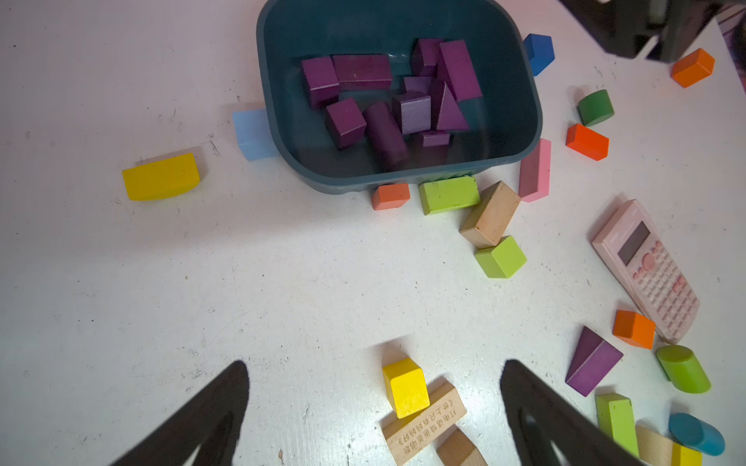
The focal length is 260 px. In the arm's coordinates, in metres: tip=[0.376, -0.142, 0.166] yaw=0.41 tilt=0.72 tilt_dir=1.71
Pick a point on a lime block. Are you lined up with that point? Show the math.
Lime block: at (448, 194)
Spot straight below the gripper: (337, 325)
Error right in the picture ~ 0.107 m
Error up in the picture ~ 0.118 m
Picture right, in the arm's axes = (cos(yaw), sin(yaw)) = (cos(0.41), sin(0.41)) = (0.917, 0.399)
Picture up, in the arm's axes = (-sin(yaw), cos(yaw)) = (-0.399, 0.917)
Move = error right * picture right + error up * picture up = 0.107 * (0.917, 0.399) + 0.118 * (-0.399, 0.917) = (0.051, 0.151) m
Target = tip + move = (0.376, -0.142) + (0.051, 0.151) = (0.427, 0.009) m
Length of the move = sqrt(0.051**2 + 0.151**2) = 0.159 m
Lined up (within 0.02 m)? 0.159 >= 0.02, so no
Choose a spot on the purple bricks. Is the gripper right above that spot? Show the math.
Purple bricks: at (412, 111)
Spot straight below the gripper: (337, 325)
Error right in the picture ~ 0.060 m
Error up in the picture ~ 0.183 m
Picture right, in the arm's axes = (cos(yaw), sin(yaw)) = (cos(0.41), sin(0.41)) = (0.917, 0.399)
Picture up, in the arm's axes = (-sin(yaw), cos(yaw)) = (-0.399, 0.917)
Move = error right * picture right + error up * picture up = 0.060 * (0.917, 0.399) + 0.183 * (-0.399, 0.917) = (-0.018, 0.192) m
Target = tip + move = (0.376, -0.142) + (-0.018, 0.192) = (0.358, 0.050) m
Length of the move = sqrt((-0.018)**2 + 0.192**2) = 0.193 m
Lined up (within 0.02 m)? 0.193 >= 0.02, so no
